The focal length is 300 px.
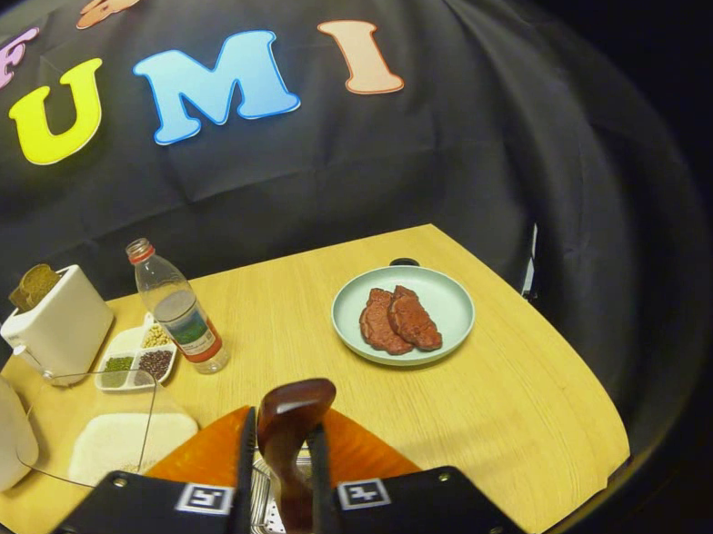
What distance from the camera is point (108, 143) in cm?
44.0

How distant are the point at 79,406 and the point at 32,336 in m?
0.153

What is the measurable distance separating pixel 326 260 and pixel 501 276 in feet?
2.116

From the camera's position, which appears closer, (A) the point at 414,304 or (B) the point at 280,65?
(A) the point at 414,304

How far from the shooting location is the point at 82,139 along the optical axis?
40.1 centimetres

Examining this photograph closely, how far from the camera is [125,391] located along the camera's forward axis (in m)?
0.266

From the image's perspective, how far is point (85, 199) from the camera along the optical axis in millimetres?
465

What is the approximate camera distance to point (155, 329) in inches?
16.81

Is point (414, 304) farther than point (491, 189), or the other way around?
point (491, 189)

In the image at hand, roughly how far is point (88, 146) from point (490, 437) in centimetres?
95.0

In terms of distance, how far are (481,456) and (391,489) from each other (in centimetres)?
24.8

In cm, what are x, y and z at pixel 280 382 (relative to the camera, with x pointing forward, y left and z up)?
(33.6, 8.9, -16.6)

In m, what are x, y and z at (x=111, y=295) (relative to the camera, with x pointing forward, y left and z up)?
(0.584, 0.647, -0.081)

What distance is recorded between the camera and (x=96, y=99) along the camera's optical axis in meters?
0.374

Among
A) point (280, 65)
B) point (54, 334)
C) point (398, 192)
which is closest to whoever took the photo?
point (54, 334)

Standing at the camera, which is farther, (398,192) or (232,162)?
(398,192)

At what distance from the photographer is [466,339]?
37.7 centimetres

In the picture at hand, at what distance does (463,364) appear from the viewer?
1.117 feet

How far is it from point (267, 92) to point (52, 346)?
0.728m

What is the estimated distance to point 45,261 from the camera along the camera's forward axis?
46.0 centimetres

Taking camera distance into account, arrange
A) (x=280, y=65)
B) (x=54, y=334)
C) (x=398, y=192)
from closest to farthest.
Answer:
(x=54, y=334) < (x=280, y=65) < (x=398, y=192)

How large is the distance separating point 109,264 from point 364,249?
0.637 meters

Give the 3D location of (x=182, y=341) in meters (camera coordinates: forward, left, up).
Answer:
(0.308, 0.212, -0.105)
